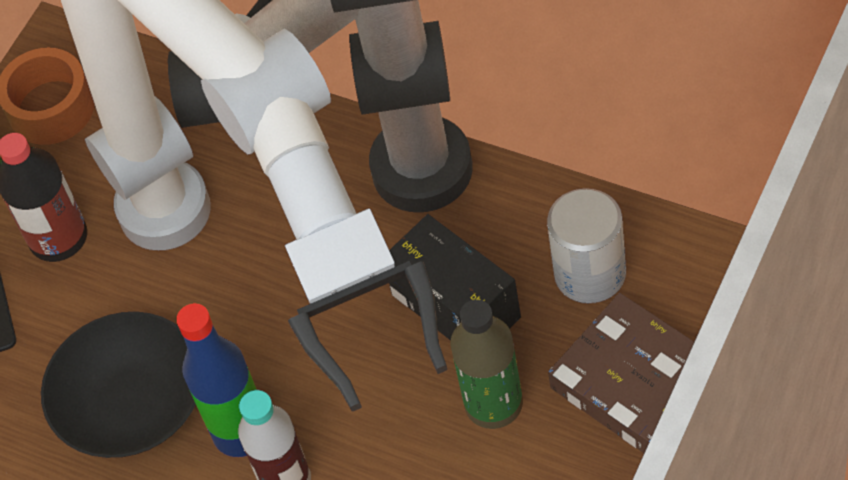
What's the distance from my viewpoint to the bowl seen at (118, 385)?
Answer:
The camera is 2.20 metres from the bowl seen at (118, 385).
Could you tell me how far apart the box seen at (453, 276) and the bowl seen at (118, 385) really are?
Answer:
Looks like 0.37 metres.
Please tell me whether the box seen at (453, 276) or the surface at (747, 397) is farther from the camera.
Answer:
The box seen at (453, 276) is farther.
